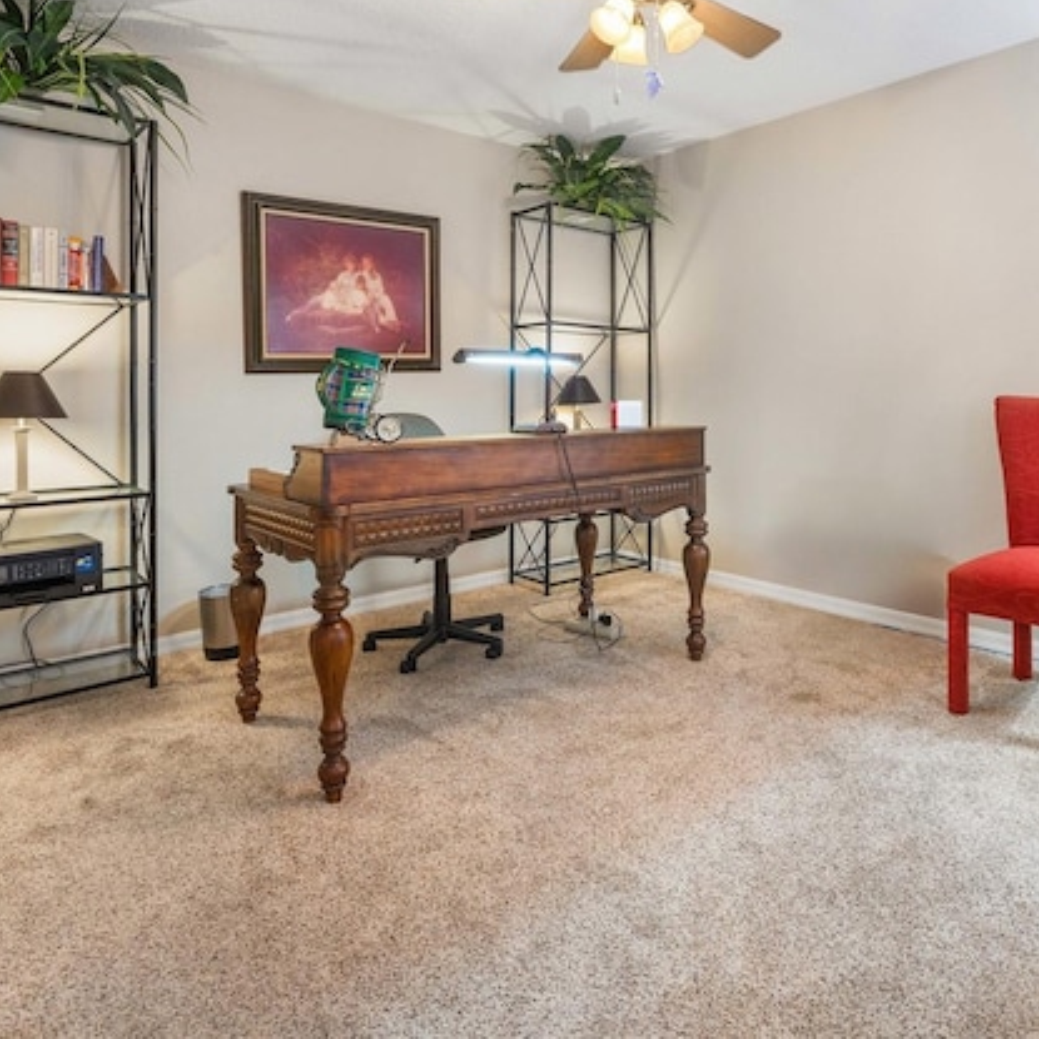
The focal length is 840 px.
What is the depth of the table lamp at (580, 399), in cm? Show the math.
Edges: (563, 385), (589, 424)
Actual size ≈ 20.4 cm
Size in pixels = √((589 - 563)² + (424 - 385)²) = 47 px
Distance = focal length · actual size / size in pixels = 840 · 20.4 / 47 = 364.6 cm
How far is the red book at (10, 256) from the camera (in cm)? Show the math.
Edges: (11, 220), (11, 286)
Actual size ≈ 21.9 cm
Size in pixels = 286 - 220 = 66 px
Distance = focal length · actual size / size in pixels = 840 · 21.9 / 66 = 278.7 cm
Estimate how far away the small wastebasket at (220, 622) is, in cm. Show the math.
Edges: (214, 585), (221, 661)
Actual size ≈ 31.1 cm
Size in pixels = √((221 - 214)² + (661 - 585)²) = 76 px
Distance = focal length · actual size / size in pixels = 840 · 31.1 / 76 = 343.7 cm
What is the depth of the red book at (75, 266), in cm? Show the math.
Edges: (75, 235), (73, 290)
Actual size ≈ 19.3 cm
Size in pixels = √((75 - 73)² + (290 - 235)²) = 55 px
Distance = focal length · actual size / size in pixels = 840 · 19.3 / 55 = 294.8 cm
